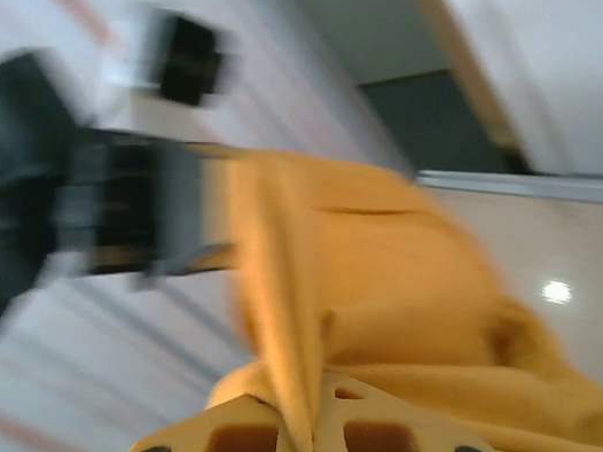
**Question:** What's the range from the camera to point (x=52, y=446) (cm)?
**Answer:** Around 70.7 centimetres.

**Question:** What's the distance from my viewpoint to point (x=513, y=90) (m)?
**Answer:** Around 0.678 metres.

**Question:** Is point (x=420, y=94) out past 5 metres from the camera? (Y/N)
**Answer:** N.

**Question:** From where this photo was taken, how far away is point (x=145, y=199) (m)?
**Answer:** Around 0.217 metres.

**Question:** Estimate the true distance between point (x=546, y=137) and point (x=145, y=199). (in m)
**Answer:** Around 0.687 metres.

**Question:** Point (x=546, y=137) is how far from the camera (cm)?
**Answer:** Around 70.7 centimetres.

